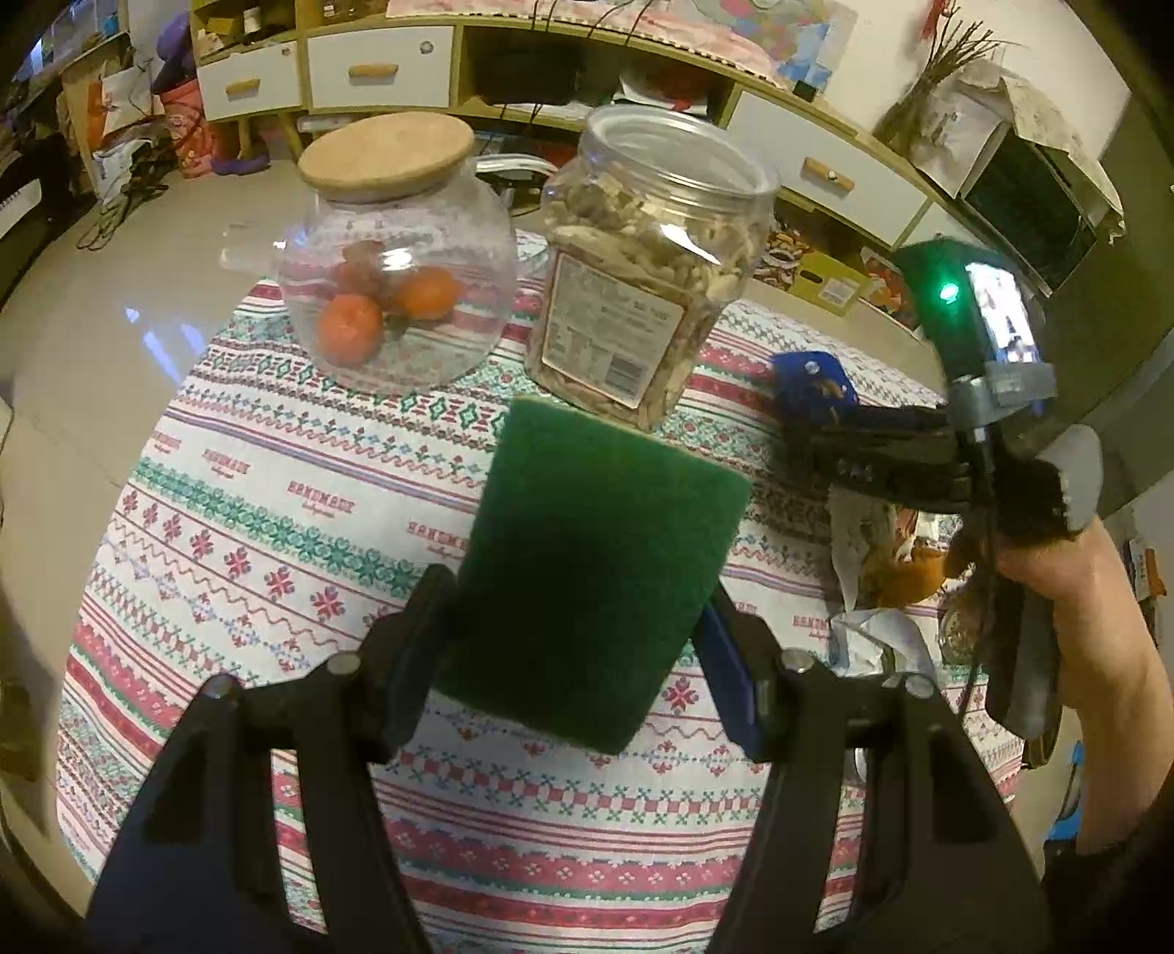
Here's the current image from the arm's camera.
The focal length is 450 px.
Prompt: Tell me the width of the green sponge in the real world.
Response: ~5.4 centimetres

Prompt: Tell me the distance from the viewpoint to the green sponge.
Response: ~9.3 centimetres

